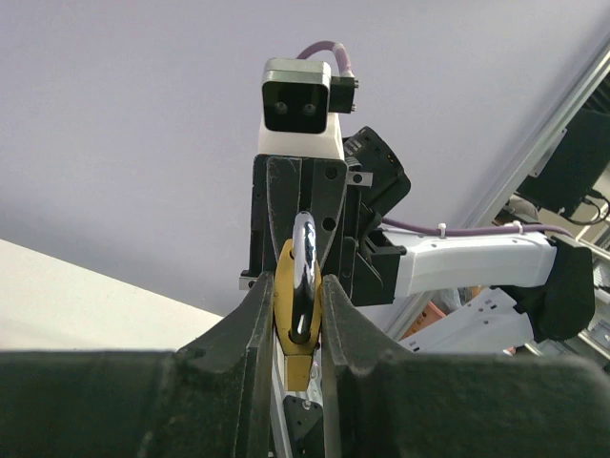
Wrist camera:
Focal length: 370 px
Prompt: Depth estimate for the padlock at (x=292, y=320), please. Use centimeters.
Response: 11.2 cm.

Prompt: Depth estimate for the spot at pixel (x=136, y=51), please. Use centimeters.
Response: 52.3 cm.

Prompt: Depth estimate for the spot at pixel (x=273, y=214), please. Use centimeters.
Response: 21.9 cm.

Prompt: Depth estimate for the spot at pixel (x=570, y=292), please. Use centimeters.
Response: 39.3 cm.

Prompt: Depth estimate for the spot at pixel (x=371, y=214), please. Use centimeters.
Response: 32.9 cm.

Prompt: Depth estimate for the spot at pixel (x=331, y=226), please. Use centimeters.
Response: 22.1 cm.

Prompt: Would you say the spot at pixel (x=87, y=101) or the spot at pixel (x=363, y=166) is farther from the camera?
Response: The spot at pixel (x=87, y=101).

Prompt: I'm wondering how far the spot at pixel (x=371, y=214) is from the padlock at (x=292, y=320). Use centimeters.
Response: 23.0 cm.

